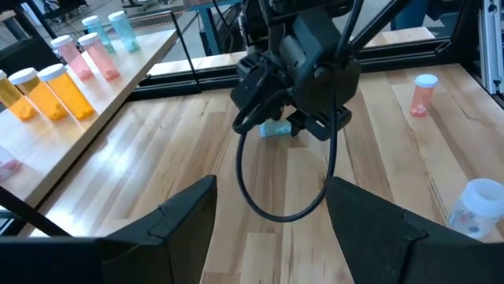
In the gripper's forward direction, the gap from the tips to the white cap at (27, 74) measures 7.8 inches.
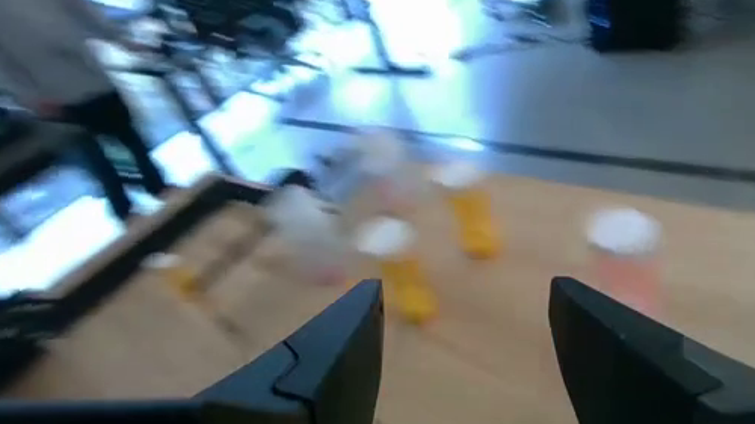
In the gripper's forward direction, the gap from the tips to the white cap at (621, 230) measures 3.6 inches.
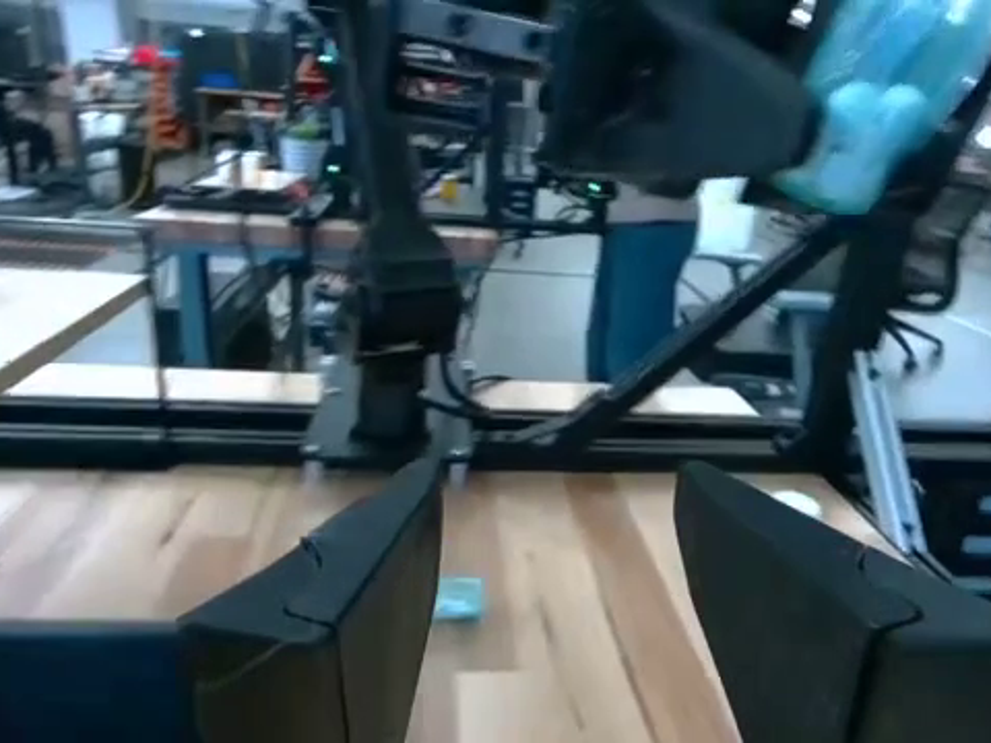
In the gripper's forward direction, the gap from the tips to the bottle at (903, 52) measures 3.4 inches.
